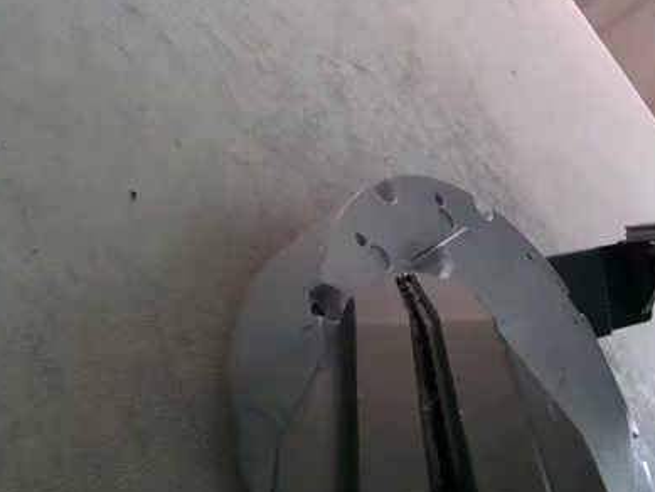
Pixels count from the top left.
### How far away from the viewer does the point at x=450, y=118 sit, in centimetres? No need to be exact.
About 27 cm

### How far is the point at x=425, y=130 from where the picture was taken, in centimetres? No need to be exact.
About 25 cm

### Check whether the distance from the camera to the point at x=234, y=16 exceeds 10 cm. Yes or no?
Yes

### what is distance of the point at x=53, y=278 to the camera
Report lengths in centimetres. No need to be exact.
About 12 cm

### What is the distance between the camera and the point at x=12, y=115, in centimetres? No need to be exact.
About 13 cm

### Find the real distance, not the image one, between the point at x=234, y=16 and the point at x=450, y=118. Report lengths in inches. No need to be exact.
About 4 in

